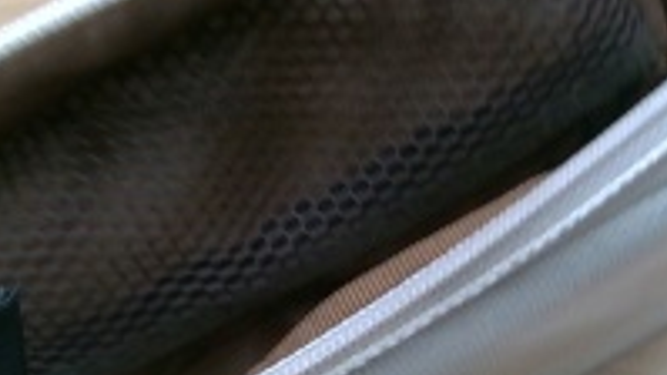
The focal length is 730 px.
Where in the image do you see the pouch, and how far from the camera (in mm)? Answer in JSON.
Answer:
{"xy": [484, 349], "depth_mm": 100}

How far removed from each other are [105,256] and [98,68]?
3.4 centimetres

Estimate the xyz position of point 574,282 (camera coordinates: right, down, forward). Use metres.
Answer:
(0.032, 0.013, 0.096)

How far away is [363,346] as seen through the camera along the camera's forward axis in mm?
87

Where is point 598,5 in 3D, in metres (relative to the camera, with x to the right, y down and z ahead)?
(0.049, -0.034, 0.140)

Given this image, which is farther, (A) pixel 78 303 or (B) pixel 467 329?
(A) pixel 78 303

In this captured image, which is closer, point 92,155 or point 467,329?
point 467,329

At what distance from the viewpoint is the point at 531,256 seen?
9.0 centimetres

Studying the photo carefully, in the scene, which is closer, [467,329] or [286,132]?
[467,329]

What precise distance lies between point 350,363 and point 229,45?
66 millimetres

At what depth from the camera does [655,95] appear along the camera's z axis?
3.53 inches

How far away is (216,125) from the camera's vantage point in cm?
13.4

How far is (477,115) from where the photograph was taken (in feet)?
0.464

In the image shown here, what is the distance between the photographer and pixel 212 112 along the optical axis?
134 millimetres

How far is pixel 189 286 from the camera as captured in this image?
140 mm

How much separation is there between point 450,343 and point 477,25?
67mm

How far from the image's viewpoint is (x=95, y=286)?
135 millimetres

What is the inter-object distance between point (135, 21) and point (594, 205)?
2.97 inches
